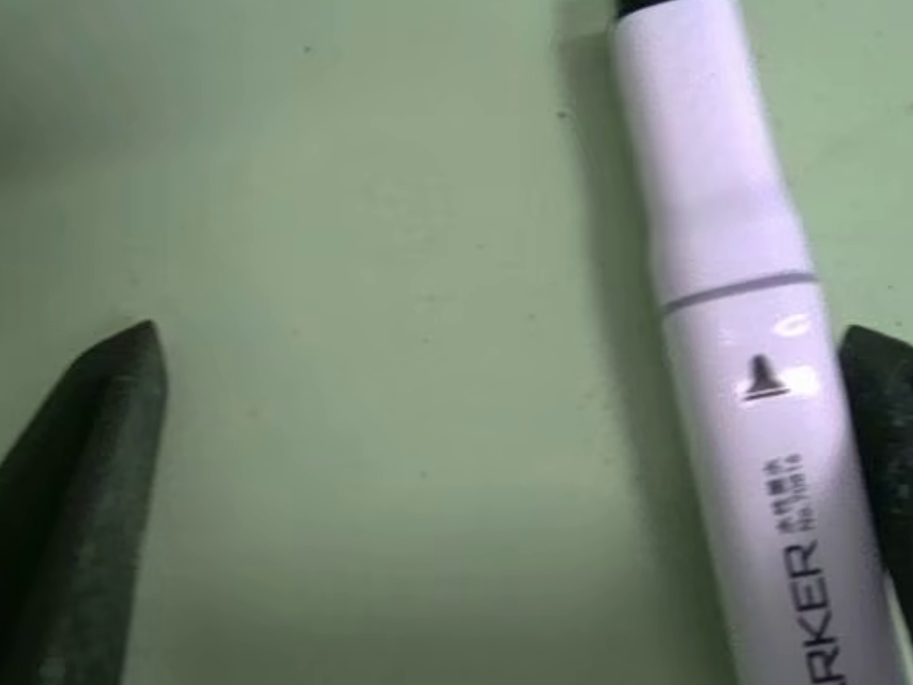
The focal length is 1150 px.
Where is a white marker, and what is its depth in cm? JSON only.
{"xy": [740, 300], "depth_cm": 11.0}
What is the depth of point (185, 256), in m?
0.131
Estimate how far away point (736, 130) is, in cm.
11.3
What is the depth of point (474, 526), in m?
0.120
